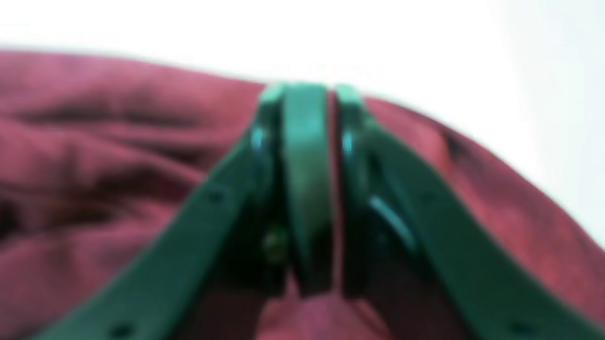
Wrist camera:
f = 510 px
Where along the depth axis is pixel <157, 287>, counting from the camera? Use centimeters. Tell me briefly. Pixel <157, 287> sits 6.6 centimeters from the camera.
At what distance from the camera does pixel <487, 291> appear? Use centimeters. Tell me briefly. The estimated depth of pixel <487, 291> from the camera is 6.2 centimeters.
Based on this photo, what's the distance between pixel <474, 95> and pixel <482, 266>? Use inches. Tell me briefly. The Euclidean distance from pixel <474, 95> to pixel <482, 266> measures 6.6 inches.
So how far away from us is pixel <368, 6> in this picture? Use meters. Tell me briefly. Seen from the camera, pixel <368, 6> lies at a depth of 0.231 meters.
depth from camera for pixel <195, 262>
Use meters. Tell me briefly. Pixel <195, 262> lies at roughly 0.070 meters from the camera.
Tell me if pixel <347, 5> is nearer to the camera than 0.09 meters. No.
